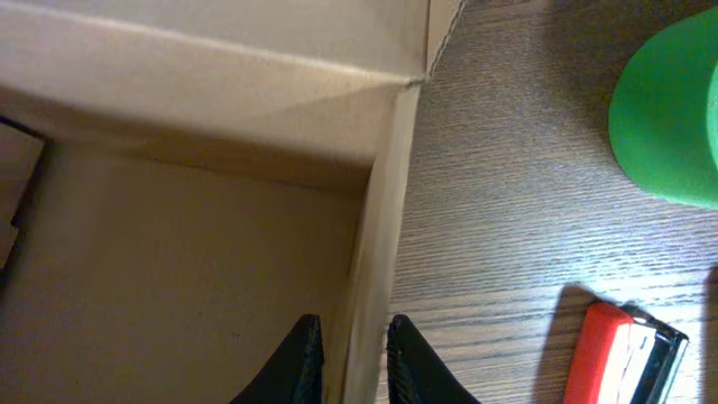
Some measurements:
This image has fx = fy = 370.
(1) The distance from the gripper fingertips to the green-rimmed tape roll is what in millimetres?
Solution: 146
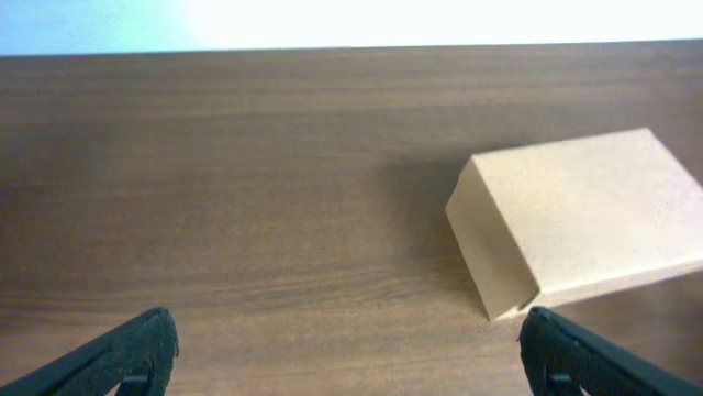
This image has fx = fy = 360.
(2) The distance from the gripper fingertips to the box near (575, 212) is what in millimetres?
Solution: 285
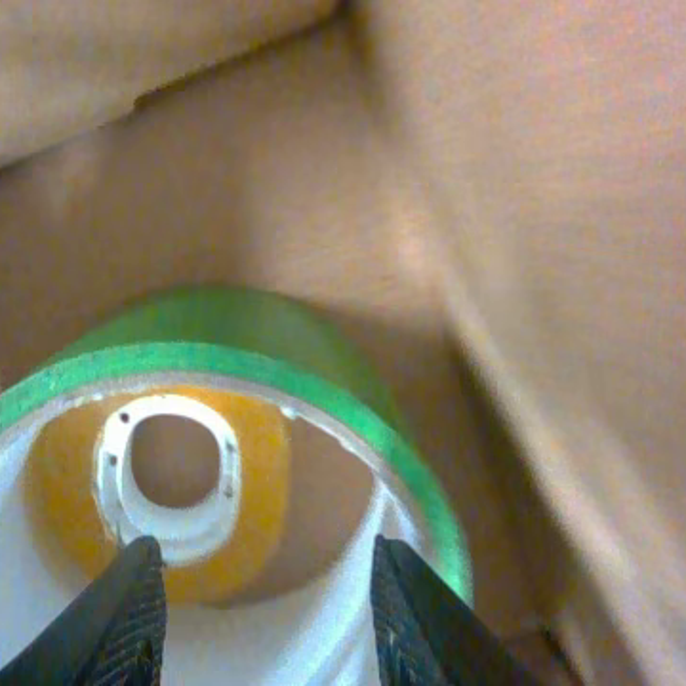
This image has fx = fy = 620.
(3) The distance from the gripper fingertips to the yellow tape roll near (202, 582) is what in millimetres?
Solution: 56
